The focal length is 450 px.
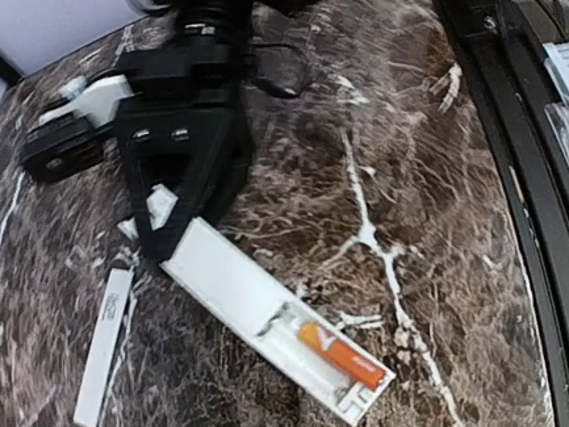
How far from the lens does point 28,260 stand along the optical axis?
469 millimetres

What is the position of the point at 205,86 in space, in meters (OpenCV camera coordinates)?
(-0.040, -0.065, 0.221)

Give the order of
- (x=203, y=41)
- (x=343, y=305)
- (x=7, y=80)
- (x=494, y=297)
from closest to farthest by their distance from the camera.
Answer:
(x=203, y=41) < (x=494, y=297) < (x=343, y=305) < (x=7, y=80)

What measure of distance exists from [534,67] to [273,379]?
351mm

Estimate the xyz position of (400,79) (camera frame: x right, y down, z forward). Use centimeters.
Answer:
(10.7, -12.5, 39.9)

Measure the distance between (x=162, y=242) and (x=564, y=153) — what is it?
30.6 cm

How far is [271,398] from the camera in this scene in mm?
311

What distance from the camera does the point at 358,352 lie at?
182 millimetres

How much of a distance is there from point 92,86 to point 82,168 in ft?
0.17

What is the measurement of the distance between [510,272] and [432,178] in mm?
98

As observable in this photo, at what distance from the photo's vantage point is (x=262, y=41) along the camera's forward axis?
490 millimetres

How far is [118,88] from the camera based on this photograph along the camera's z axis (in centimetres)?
23.8

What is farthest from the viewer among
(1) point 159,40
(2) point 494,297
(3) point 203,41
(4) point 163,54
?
(1) point 159,40

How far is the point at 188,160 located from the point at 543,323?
252mm

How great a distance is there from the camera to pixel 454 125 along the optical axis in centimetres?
35.9

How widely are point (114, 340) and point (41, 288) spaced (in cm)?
13.6

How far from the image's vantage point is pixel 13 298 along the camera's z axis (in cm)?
45.3

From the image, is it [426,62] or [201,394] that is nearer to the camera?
[201,394]

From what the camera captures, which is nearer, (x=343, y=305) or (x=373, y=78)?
(x=343, y=305)

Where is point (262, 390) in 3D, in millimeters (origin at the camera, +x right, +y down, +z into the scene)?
(-17, 131, 316)

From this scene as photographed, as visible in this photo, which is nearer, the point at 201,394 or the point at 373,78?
the point at 201,394

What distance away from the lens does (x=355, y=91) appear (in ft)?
1.34

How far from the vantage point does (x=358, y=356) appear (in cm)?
18.1
